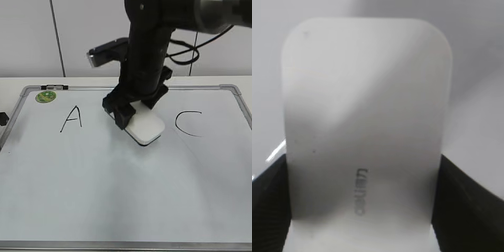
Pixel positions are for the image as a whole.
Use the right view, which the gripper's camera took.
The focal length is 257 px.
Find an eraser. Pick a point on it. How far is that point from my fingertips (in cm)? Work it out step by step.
Where the fingertips would meet: pixel (360, 170), depth ≈ 12.1 cm
Eraser: pixel (365, 120), depth ≈ 9.5 cm
Ahead = object depth - fingertip depth = 9.5 - 12.1 = -2.6 cm
Right of the fingertips ≈ 0.2 cm
Down from the fingertips ≈ -2.4 cm
Straight-line distance = sqrt(ahead^2 + right^2 + down^2) = sqrt((-2.6)^2 + 0.2^2 + (-2.4)^2) = 3.5 cm
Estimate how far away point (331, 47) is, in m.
0.091
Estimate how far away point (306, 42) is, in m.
0.092
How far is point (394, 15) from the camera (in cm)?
19.2
